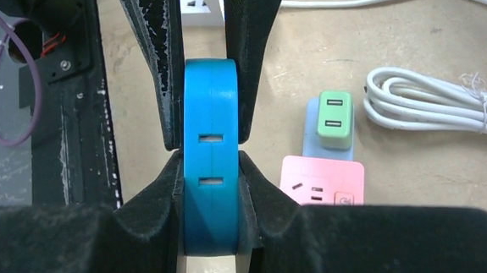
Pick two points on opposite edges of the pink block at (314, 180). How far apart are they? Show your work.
Real size: about 5.7 cm
Opposite edges: (281, 178), (363, 185)
Apparent size = sqrt((363 - 281)^2 + (185 - 178)^2) = 82 px
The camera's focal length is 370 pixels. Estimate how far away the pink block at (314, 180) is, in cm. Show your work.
Depth = focal length * real size / apparent size = 370 * 5.7 / 82 = 25.7 cm
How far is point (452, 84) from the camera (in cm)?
32.2
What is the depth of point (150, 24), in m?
0.108
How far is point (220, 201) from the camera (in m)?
0.083
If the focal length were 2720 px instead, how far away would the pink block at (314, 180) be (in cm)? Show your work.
Depth = focal length * real size / apparent size = 2720 * 5.7 / 82 = 189.1 cm
